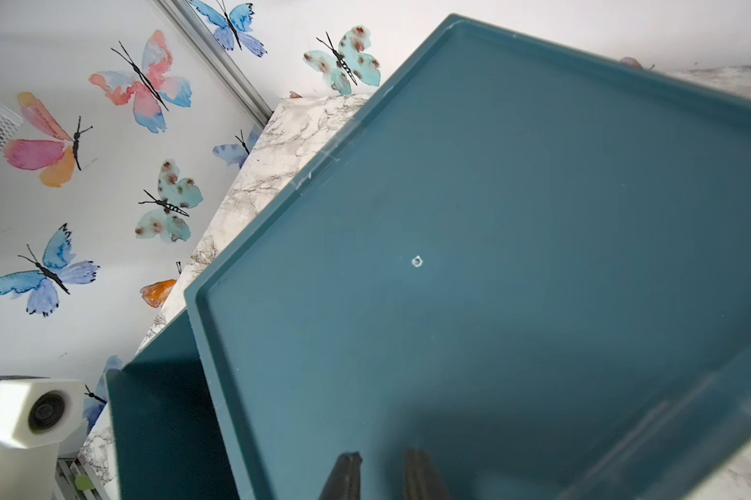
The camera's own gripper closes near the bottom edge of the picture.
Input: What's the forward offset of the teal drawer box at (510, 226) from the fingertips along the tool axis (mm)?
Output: 53
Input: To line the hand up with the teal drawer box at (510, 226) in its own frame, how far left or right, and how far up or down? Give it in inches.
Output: right 1.9 and up 2.1
